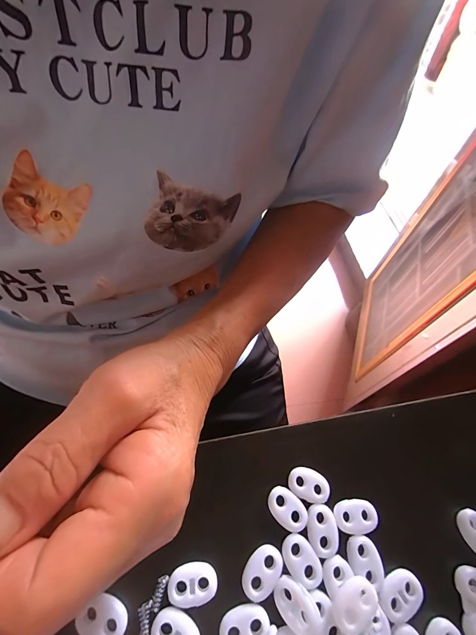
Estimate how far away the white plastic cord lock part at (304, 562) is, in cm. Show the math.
Edge pixels: (288, 535), (316, 588)
True span ≈ 2.9 cm
Apparent span = √((316 - 288)² + (588 - 535)²) = 60 px
Focal length ≈ 290 px
Depth = focal length · true span / apparent span = 290 · 2.9 / 60 = 14.0 cm
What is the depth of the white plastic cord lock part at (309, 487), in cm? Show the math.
Edge pixels: (288, 485), (329, 485)
True span ≈ 2.3 cm
Apparent span = 329 - 288 = 41 px
Depth = focal length · true span / apparent span = 290 · 2.3 / 41 = 16.3 cm
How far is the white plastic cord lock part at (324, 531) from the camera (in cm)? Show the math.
Edge pixels: (320, 504), (325, 558)
True span ≈ 2.8 cm
Apparent span = √((325 - 320)² + (558 - 504)²) = 54 px
Depth = focal length · true span / apparent span = 290 · 2.8 / 54 = 15.0 cm
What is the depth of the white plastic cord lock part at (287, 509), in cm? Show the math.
Edge pixels: (270, 492), (305, 527)
True span ≈ 2.6 cm
Apparent span = √((305 - 270)² + (527 - 492)²) = 49 px
Depth = focal length · true span / apparent span = 290 · 2.6 / 49 = 15.4 cm
